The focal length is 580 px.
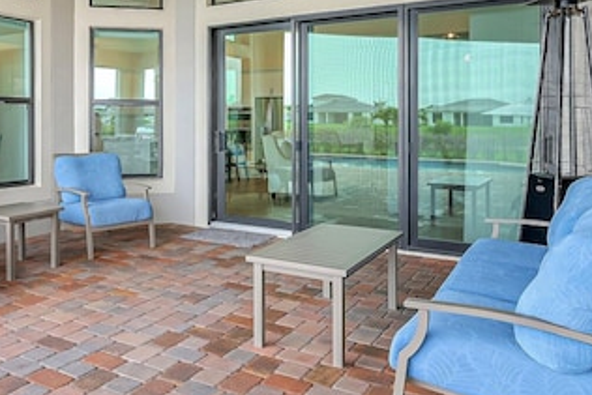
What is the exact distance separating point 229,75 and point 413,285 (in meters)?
2.90

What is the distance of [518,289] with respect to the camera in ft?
9.40

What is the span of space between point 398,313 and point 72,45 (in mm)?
4128

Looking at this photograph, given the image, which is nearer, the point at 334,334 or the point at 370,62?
the point at 334,334

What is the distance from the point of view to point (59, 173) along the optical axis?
5.09 m

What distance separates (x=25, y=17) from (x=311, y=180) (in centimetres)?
324

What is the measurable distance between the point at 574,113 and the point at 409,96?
4.09 feet

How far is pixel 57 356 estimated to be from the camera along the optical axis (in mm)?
2898

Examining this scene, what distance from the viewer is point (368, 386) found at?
2.84 metres

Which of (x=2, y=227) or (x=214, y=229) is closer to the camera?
(x=2, y=227)

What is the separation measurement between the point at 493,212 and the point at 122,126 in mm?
3691

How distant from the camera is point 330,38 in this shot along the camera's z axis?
5.54 m

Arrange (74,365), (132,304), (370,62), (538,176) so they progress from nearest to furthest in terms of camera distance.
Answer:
(74,365) → (132,304) → (538,176) → (370,62)

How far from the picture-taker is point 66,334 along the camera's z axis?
3180mm

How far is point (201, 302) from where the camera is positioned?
3.84 m

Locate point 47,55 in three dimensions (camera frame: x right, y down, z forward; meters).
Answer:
(-2.48, -1.42, 5.39)

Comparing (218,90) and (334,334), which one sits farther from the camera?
(218,90)

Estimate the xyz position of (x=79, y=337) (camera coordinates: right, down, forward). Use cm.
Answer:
(-119, 77, 315)

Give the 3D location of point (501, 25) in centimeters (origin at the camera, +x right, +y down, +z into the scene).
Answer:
(163, -142, 496)

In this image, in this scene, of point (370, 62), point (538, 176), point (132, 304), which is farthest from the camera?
point (370, 62)

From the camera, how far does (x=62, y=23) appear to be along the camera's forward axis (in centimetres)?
552

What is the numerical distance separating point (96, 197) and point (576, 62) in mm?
4104

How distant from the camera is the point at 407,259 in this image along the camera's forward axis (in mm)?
5240
